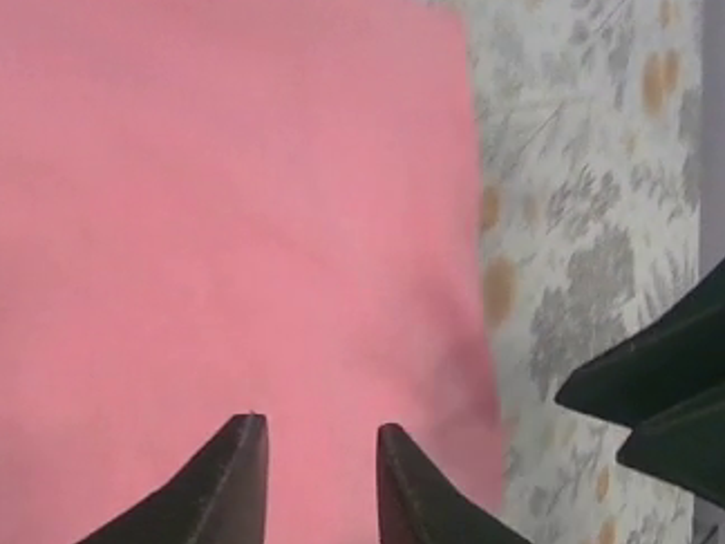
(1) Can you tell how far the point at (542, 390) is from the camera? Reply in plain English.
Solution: From the viewpoint of this photo, the point at (542, 390) is 446mm away.
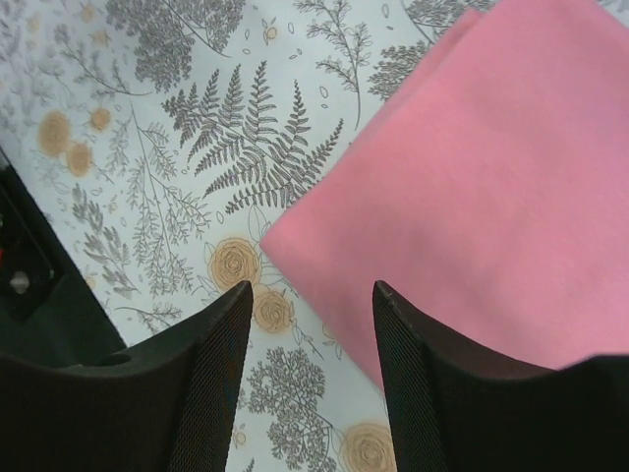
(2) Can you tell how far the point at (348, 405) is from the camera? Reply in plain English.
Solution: From the viewpoint of this photo, the point at (348, 405) is 234mm away.
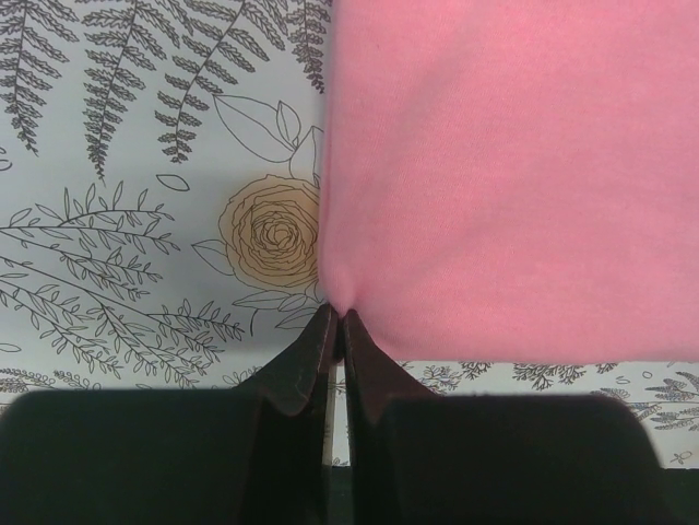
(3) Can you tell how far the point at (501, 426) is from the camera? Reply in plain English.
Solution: From the viewpoint of this photo, the point at (501, 426) is 32mm away.
